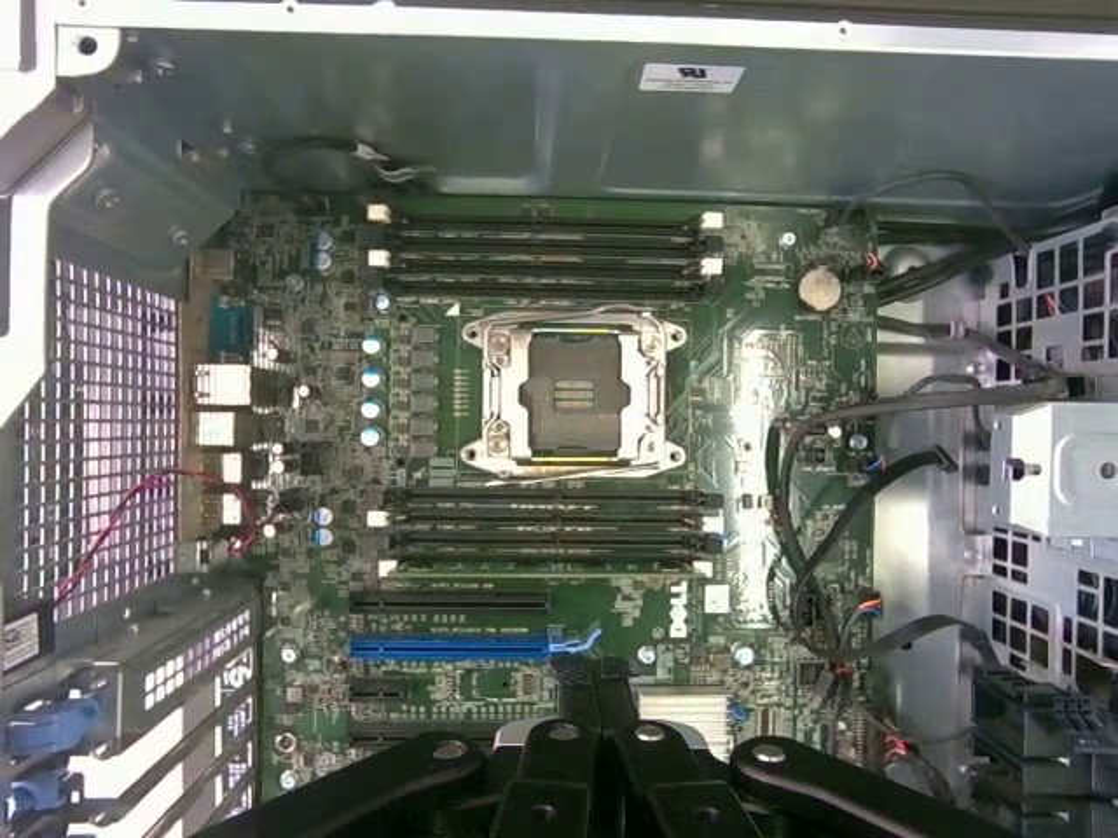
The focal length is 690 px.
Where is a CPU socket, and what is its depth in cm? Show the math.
Position in the image: (577, 379)
Edge pixels: (484, 393), (664, 393)
Size in the image = 664 - 484 = 180 px
True size ≈ 8.3 cm
Depth = focal length · true size / size in the image = 690 · 8.3 / 180 = 31.8 cm
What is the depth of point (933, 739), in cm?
33.5
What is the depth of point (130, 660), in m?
0.215
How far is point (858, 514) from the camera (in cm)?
32.5
